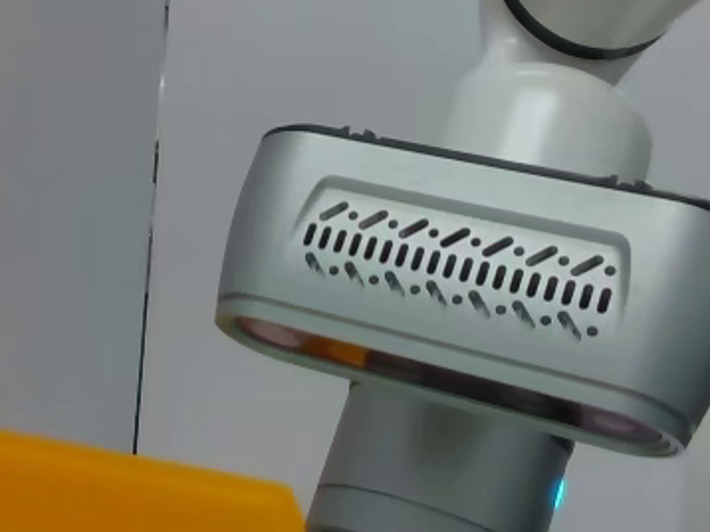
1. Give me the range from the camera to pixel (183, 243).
91.5 centimetres from the camera.
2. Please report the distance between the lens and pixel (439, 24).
It's 86.5 centimetres away.
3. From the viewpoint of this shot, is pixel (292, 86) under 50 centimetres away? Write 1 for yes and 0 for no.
0
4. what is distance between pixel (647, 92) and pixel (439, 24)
Estimated: 15.0 centimetres.
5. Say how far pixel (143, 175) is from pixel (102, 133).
Approximately 7.4 centimetres.
